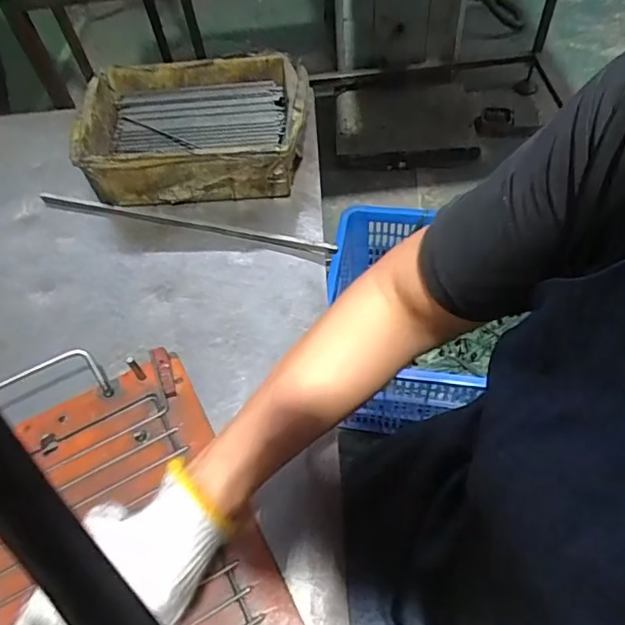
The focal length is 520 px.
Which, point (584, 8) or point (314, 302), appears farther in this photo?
point (584, 8)

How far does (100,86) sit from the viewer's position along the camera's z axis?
0.645 metres

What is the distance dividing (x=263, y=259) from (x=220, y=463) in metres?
0.281

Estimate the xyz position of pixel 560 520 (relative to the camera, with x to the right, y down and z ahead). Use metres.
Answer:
(0.112, 0.094, 0.238)

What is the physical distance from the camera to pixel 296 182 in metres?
0.619

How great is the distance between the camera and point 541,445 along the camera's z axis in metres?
0.254

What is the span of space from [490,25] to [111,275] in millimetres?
1877

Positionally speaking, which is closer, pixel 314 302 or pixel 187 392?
pixel 187 392

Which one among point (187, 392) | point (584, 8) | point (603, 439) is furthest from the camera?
point (584, 8)

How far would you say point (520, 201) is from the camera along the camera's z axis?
0.268 m

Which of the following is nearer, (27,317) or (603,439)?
(603,439)

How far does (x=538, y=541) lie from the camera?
254mm

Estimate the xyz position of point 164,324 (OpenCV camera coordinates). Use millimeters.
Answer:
(-148, 11, 521)

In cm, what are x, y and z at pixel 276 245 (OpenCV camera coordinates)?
(-3.9, -7.2, 56.6)

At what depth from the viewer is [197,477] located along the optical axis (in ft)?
1.055

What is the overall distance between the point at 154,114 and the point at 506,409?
21.86 inches

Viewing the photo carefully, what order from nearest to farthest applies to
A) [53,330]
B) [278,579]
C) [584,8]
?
[278,579]
[53,330]
[584,8]

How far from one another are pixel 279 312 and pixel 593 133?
1.130ft

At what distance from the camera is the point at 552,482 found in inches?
9.60

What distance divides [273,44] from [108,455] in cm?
233.9

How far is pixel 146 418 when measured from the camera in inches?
17.96

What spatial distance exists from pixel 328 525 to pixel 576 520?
236mm

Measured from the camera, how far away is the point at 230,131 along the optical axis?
64.1 cm
